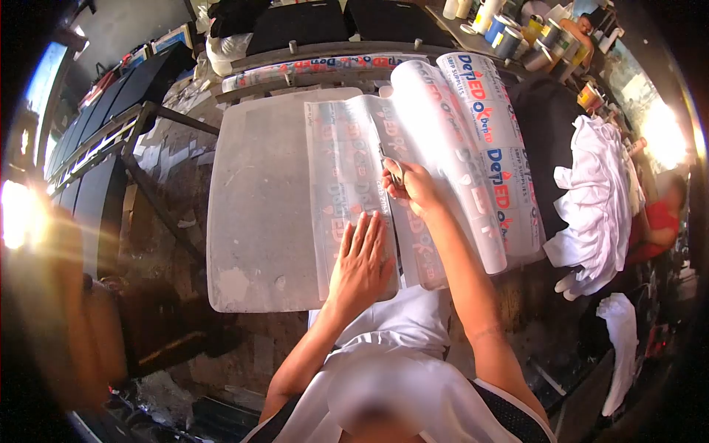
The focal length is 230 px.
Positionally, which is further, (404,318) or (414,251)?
(404,318)

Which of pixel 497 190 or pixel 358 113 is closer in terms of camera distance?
pixel 497 190

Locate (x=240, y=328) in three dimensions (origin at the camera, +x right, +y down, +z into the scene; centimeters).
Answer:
(-64.7, 62.9, 106.3)

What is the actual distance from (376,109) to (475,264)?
1.432ft

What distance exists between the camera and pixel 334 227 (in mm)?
457

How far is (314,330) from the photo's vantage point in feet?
1.205

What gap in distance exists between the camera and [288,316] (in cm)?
111.9

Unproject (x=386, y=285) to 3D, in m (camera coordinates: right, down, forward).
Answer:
(0.058, 0.128, 0.409)

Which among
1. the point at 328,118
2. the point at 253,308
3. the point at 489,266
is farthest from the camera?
the point at 328,118

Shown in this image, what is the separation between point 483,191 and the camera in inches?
14.37

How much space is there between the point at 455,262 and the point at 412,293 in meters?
0.257

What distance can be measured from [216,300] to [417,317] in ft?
1.641

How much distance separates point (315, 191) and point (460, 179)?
0.290 metres

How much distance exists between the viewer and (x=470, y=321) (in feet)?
1.169

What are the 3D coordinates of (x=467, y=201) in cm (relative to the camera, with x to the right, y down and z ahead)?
(19.8, -2.7, 36.9)

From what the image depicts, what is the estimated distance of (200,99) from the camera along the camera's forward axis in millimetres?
1494

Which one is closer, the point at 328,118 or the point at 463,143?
the point at 463,143

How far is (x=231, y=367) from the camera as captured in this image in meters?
1.013

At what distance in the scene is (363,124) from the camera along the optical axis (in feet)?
1.719

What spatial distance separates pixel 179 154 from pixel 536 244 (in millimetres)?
2031

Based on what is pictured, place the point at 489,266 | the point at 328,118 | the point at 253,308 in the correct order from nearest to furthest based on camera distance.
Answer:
1. the point at 489,266
2. the point at 253,308
3. the point at 328,118

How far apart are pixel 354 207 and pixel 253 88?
55.3 centimetres

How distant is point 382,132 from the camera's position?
20.49 inches
